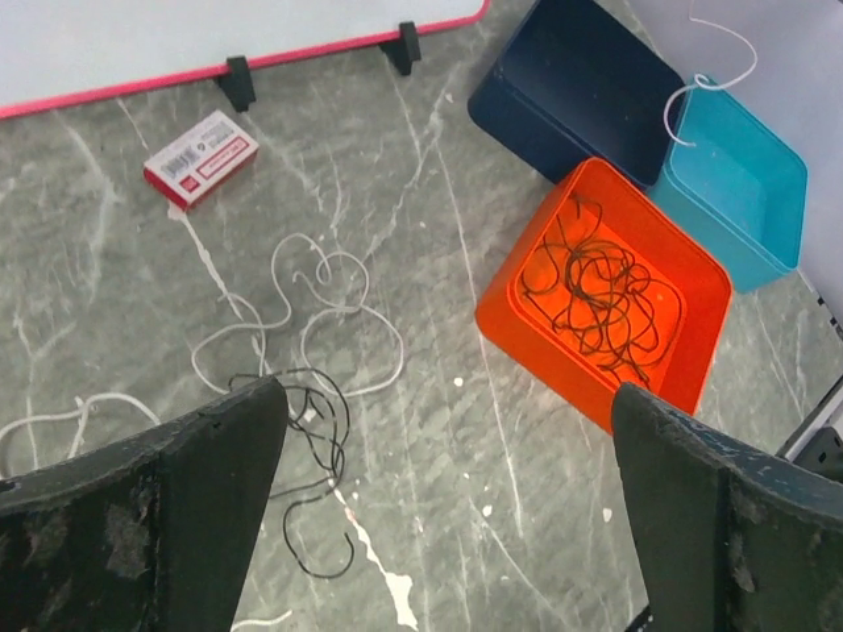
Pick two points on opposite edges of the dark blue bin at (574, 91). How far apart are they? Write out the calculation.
Real span ~ 19.6 cm
Opposite edges: (509, 43), (663, 160)
Span in pixels = sqrt((663 - 509)**2 + (160 - 43)**2) = 193 px
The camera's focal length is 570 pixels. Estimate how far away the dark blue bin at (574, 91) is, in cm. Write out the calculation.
Distance from the camera = focal length * real span / span in pixels = 570 * 19.6 / 193 = 57.9 cm
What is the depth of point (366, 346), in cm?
40.6
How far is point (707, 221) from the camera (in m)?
0.56
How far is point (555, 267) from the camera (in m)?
0.48
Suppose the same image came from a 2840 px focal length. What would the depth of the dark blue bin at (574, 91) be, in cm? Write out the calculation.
Distance from the camera = focal length * real span / span in pixels = 2840 * 19.6 / 193 = 288.4 cm
